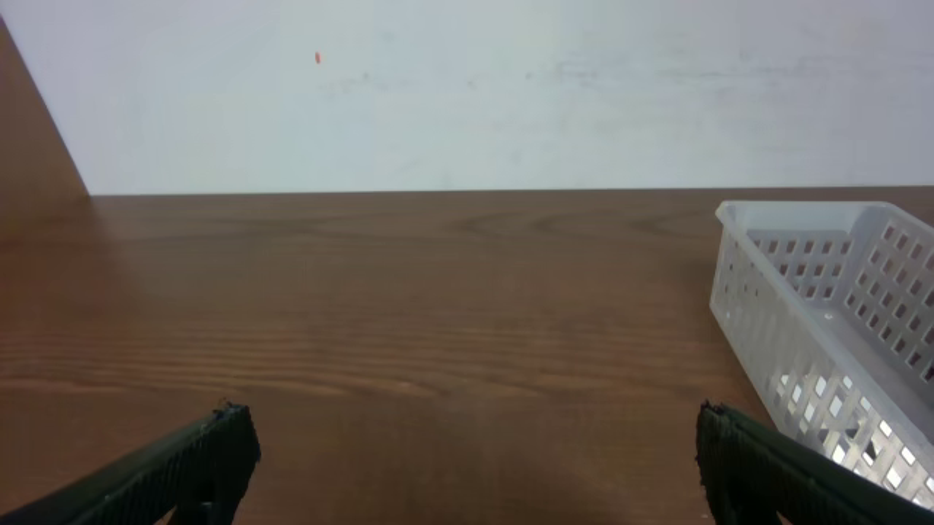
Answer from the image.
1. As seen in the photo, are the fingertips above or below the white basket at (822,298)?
The fingertips appear below the white basket at (822,298) in the photo.
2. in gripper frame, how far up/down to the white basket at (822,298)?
Move 0.121 m down.
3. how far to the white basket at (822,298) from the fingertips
About 0.403 m straight-line.
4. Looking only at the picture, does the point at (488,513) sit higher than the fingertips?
No.
